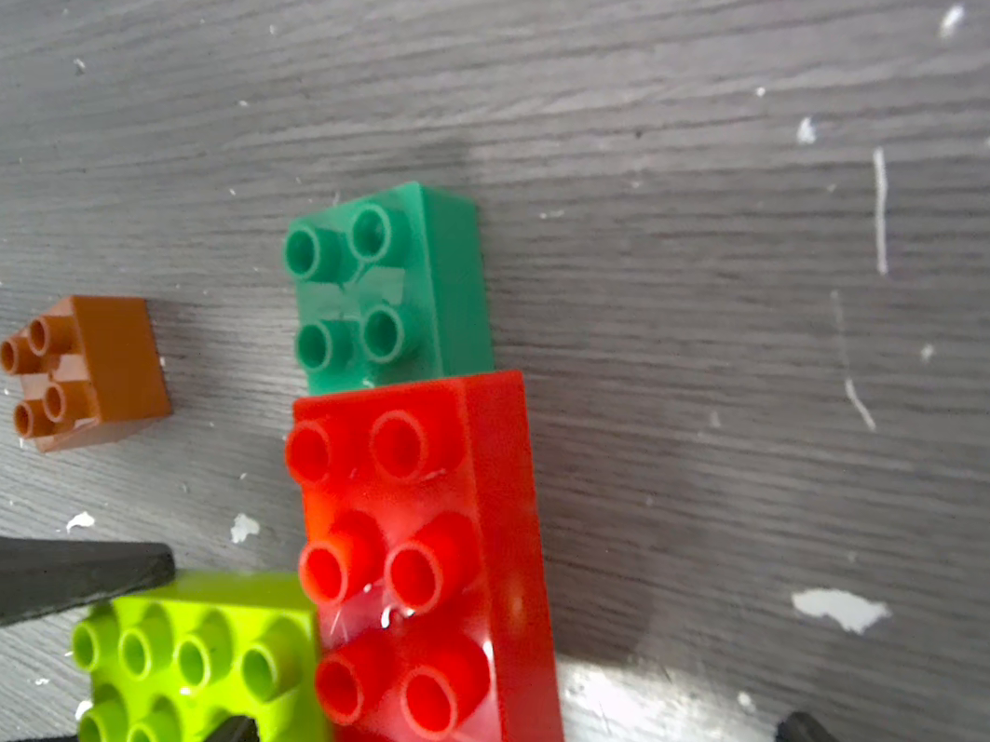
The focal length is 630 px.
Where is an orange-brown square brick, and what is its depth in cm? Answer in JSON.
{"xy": [83, 373], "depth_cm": 15.9}
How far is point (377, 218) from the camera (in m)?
0.110
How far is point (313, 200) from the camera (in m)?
0.143
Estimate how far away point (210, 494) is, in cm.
17.0
